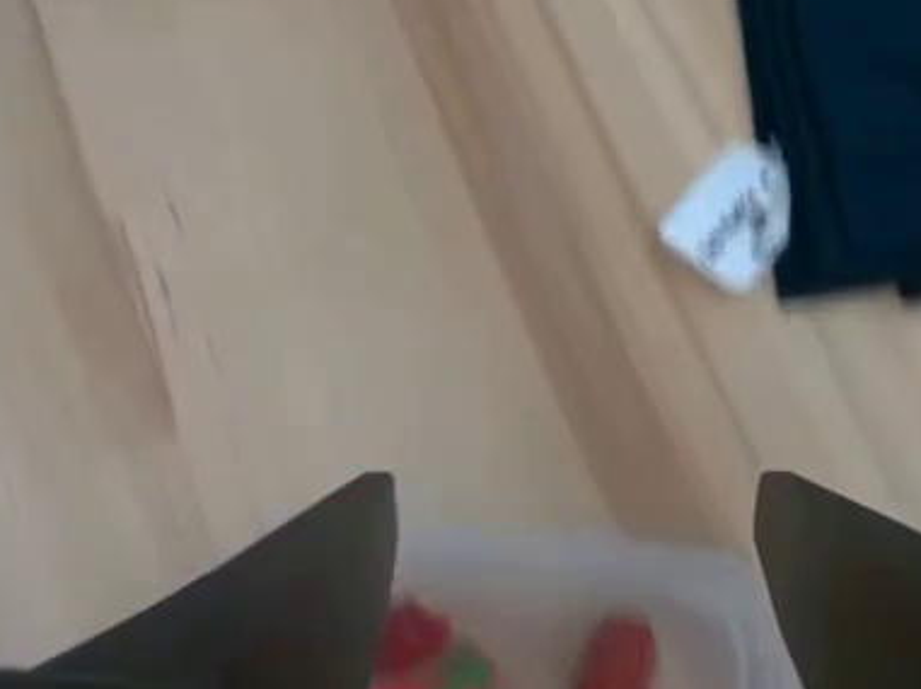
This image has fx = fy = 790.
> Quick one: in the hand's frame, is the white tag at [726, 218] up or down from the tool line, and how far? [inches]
0.4 up
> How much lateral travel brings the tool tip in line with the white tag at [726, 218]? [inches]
2.4 to the right
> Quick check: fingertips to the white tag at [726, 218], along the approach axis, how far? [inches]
6.5
